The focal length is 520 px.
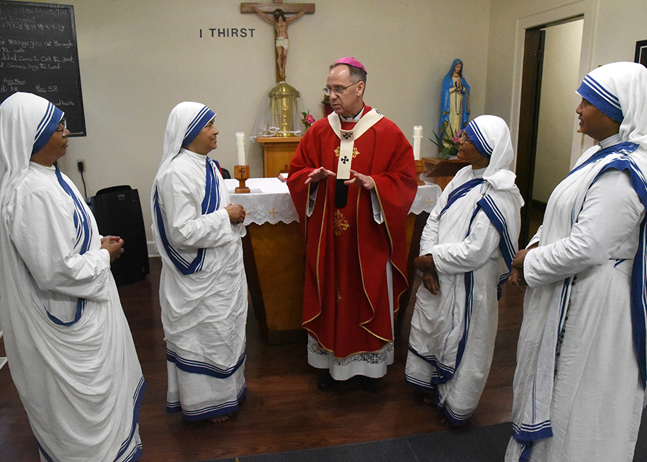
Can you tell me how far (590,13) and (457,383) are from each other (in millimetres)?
3384

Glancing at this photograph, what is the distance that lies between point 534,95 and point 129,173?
4.27 metres

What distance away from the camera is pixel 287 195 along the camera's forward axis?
10.5ft

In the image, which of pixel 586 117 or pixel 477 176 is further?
pixel 477 176

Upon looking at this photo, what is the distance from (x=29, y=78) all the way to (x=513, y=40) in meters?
4.48

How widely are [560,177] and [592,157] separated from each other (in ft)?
17.2

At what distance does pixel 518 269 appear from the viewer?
1.99 meters

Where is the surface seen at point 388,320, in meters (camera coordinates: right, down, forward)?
(0.36, 0.50, 2.86)

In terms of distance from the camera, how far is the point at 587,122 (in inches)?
70.9

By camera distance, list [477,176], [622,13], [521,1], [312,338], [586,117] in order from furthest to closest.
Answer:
[521,1] → [622,13] → [312,338] → [477,176] → [586,117]

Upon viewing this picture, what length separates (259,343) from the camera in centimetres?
364

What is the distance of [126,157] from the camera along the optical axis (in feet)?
17.7

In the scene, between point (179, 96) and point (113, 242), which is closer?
point (113, 242)

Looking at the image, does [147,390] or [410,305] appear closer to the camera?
[147,390]

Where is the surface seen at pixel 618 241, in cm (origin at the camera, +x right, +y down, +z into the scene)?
(98, 4, 169)

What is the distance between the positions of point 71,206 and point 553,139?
20.4 ft

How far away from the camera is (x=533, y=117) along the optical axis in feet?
17.5

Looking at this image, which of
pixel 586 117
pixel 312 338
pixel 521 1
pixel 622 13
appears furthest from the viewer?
pixel 521 1

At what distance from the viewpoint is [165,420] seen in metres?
2.72

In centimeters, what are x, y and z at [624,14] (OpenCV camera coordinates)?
(224, -161, 382)

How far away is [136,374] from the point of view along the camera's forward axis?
7.36ft

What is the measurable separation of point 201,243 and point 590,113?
64.7 inches

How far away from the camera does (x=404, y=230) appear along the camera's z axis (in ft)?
9.21
